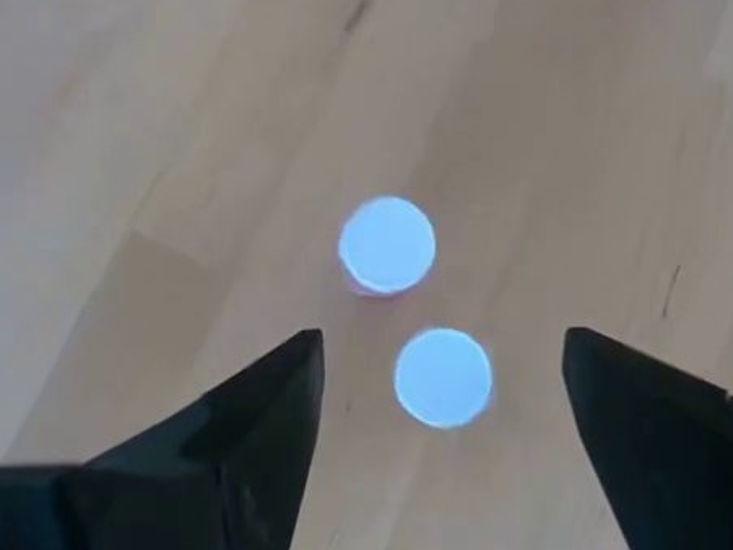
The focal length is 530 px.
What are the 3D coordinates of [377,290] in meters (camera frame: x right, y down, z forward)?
(0.003, 0.004, 0.148)

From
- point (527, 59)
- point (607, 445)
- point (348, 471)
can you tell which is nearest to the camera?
point (607, 445)

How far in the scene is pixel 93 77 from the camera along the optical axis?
0.219m

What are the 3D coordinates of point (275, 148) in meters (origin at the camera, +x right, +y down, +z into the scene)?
(-0.037, -0.051, 0.215)

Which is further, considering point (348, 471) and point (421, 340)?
point (348, 471)

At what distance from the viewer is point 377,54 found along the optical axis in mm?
221

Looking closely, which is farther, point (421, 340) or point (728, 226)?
point (728, 226)

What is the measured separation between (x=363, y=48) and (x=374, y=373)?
136 mm

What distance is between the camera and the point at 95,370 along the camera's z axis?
0.668ft

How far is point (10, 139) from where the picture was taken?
8.48 inches

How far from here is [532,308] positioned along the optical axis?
207 millimetres

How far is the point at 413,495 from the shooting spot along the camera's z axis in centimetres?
19.8

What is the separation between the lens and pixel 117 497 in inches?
1.63

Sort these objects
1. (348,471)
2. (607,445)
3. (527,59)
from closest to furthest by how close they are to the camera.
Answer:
(607,445) → (348,471) → (527,59)

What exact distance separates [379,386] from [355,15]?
0.512 ft

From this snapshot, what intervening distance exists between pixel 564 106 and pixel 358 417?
6.09 inches

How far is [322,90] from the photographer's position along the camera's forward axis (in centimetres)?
21.9

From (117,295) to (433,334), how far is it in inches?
5.18

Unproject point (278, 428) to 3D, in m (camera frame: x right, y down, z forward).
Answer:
(-0.013, 0.023, 0.080)

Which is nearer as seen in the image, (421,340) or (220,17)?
(421,340)

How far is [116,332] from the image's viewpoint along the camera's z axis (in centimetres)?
20.5

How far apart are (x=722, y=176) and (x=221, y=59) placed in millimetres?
218
